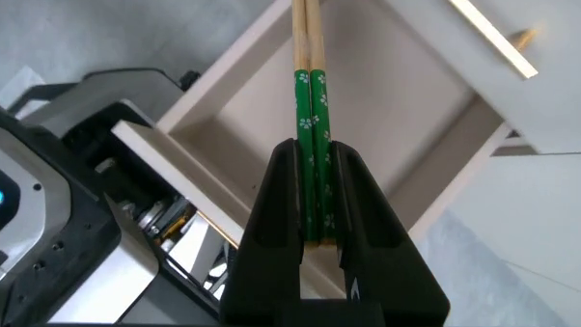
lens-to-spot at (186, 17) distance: 88 cm
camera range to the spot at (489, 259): 95 cm
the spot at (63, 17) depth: 87 cm
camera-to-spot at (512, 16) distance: 26 cm
